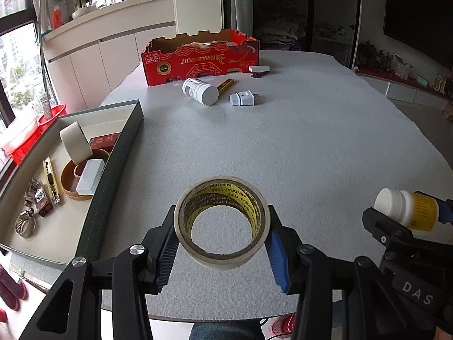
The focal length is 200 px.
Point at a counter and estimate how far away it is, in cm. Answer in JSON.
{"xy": [309, 139], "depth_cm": 28.2}
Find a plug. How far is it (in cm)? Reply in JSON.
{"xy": [243, 98], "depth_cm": 34.9}
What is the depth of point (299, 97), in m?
0.38
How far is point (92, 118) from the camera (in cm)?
33.1
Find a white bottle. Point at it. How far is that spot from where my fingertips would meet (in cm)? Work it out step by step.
Where the fingertips would meet: pixel (221, 212), depth ≈ 13.1 cm
White bottle: pixel (200, 91), depth ≈ 34.2 cm
Ahead = object depth - fingertip depth = 34.2 - 13.1 = 21.1 cm
Right of the fingertips ≈ -3.7 cm
Down from the fingertips ≈ -15.5 cm
Distance = √(ahead² + right² + down²) = √(21.1² + (-3.7)² + (-15.5)²) = 26.4 cm
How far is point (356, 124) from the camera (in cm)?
31.0
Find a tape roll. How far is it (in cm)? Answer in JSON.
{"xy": [222, 223], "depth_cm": 19.2}
